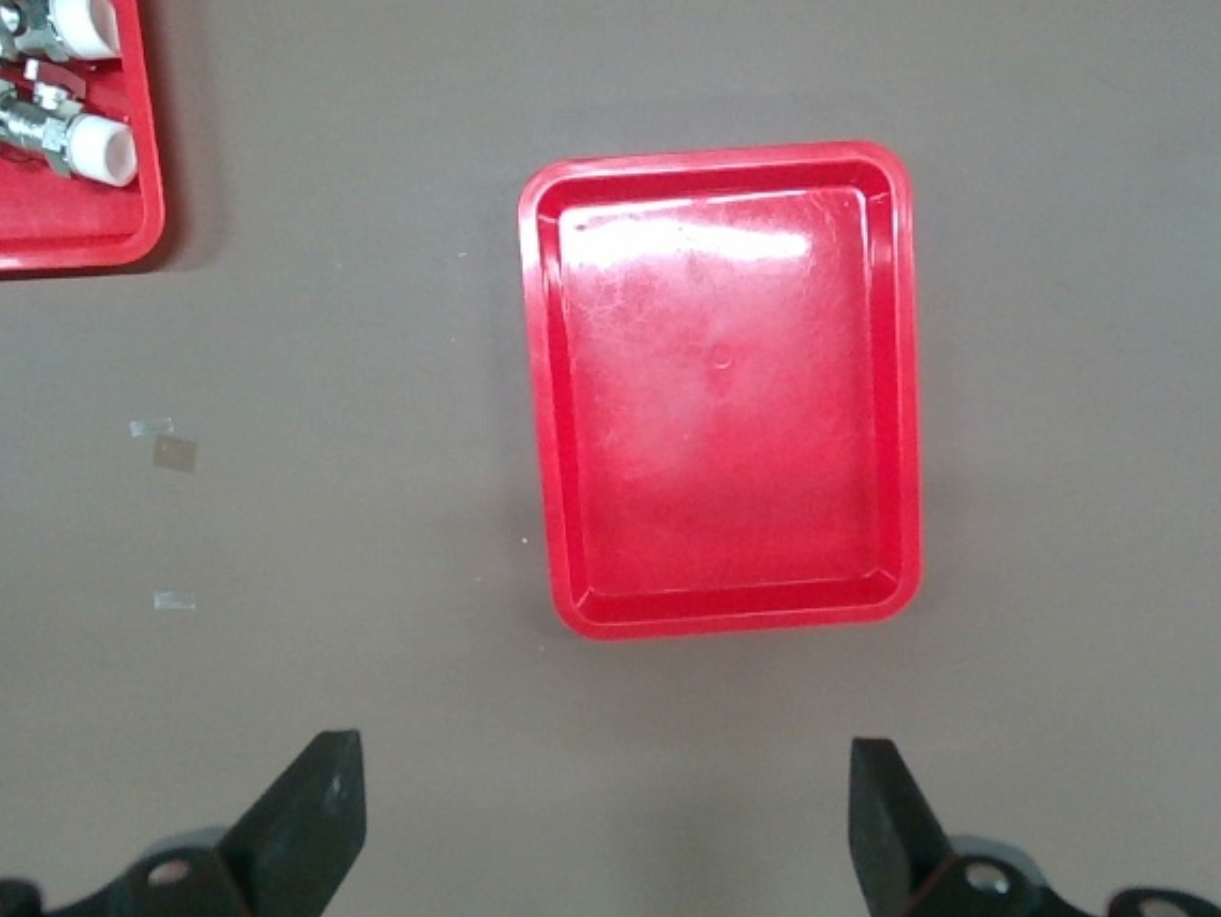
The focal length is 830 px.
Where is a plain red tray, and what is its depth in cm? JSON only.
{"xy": [718, 395], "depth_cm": 59.8}
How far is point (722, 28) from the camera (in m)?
0.563
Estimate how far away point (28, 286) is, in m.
0.583
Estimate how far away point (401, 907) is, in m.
0.656
